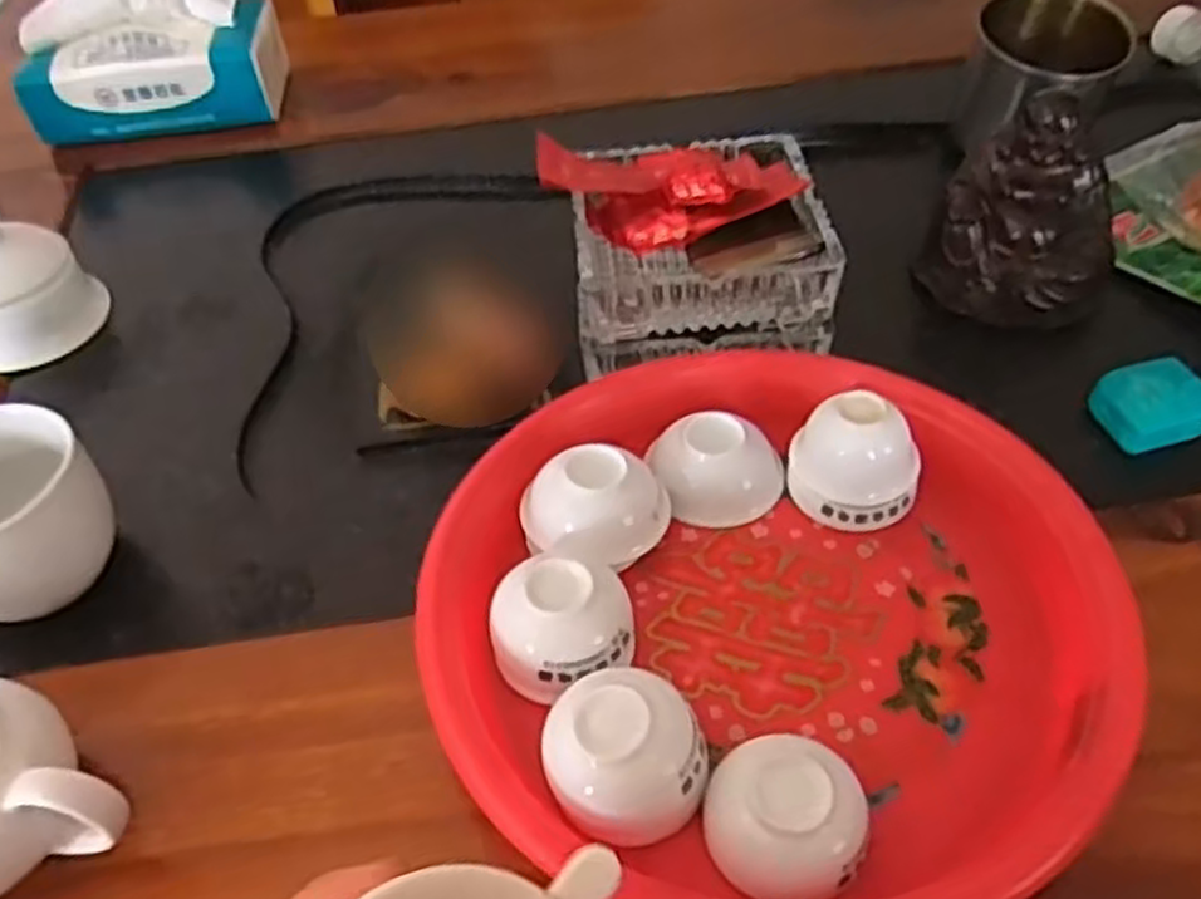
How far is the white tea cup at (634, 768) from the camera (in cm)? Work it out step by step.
Edge pixels: (624, 667), (624, 848)
Real size ≈ 6.0 cm
Size in pixels = 848 − 667 = 181 px
Focal length ≈ 990 px
Distance from the camera = focal length × real size ÷ size in pixels = 990 × 6.0 ÷ 181 = 32.8 cm
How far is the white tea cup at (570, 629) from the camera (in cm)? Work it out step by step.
Edge pixels: (546, 554), (546, 706)
Real size ≈ 5.7 cm
Size in pixels = 706 − 554 = 152 px
Distance from the camera = focal length × real size ÷ size in pixels = 990 × 5.7 ÷ 152 = 37.1 cm
